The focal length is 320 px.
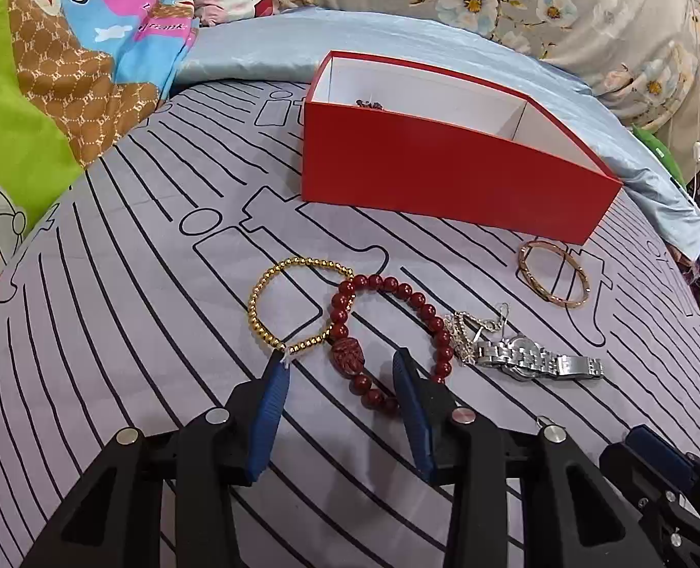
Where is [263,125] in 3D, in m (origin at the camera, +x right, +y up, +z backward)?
(-0.078, 0.145, -0.253)

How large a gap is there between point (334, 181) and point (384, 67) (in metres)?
0.18

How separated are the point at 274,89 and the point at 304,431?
36.1cm

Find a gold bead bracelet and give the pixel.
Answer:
[287,300]

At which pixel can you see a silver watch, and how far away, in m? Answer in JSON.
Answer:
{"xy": [537, 359], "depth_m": 0.135}

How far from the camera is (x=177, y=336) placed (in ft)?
0.41

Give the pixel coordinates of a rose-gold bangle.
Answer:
[553, 275]

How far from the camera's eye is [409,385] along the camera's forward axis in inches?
3.76

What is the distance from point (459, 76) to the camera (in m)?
0.26

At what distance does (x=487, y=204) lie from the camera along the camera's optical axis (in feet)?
0.60

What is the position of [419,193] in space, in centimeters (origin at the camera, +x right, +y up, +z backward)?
(4.2, 5.4, -18.2)

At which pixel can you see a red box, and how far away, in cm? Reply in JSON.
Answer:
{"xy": [446, 167], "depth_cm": 16.5}

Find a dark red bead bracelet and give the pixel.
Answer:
(389, 330)

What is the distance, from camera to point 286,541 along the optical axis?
82 millimetres

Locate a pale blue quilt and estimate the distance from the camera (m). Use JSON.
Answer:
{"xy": [256, 44], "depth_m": 0.363}

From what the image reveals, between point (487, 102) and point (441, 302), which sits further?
point (487, 102)

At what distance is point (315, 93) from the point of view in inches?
6.68

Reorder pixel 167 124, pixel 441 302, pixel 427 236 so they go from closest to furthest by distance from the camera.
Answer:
pixel 441 302, pixel 427 236, pixel 167 124

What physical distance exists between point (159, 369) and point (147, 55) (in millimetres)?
438

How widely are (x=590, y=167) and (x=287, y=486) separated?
293mm

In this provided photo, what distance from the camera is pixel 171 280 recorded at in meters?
0.14

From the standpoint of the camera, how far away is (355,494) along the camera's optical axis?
3.83 inches

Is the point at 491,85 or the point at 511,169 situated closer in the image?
the point at 511,169
